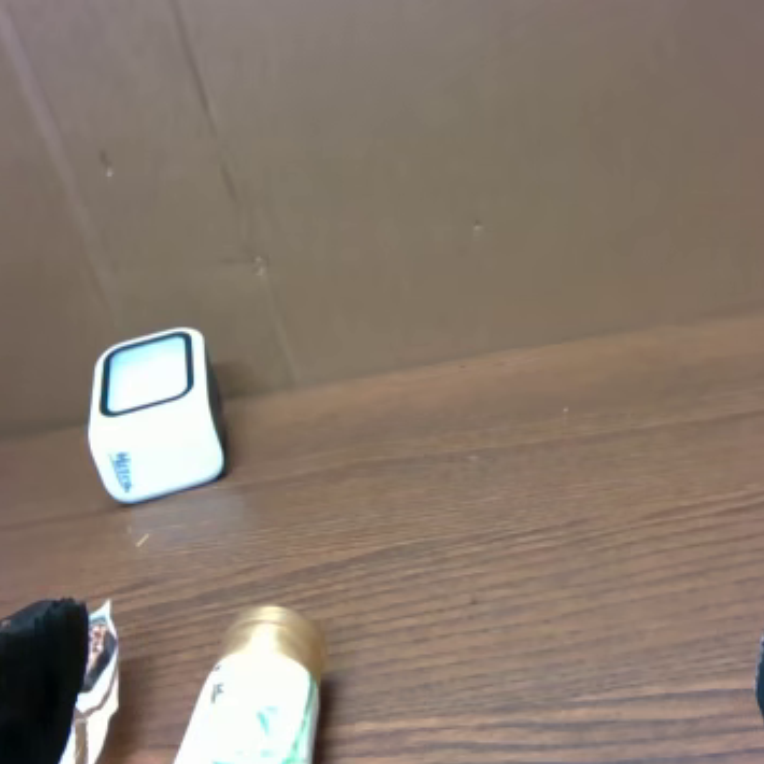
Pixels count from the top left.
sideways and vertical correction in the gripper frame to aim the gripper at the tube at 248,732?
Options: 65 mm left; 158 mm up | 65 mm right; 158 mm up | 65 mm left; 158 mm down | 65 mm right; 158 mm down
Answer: 65 mm left; 158 mm down
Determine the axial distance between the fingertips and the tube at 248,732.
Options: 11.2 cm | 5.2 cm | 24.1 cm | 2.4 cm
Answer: 11.2 cm
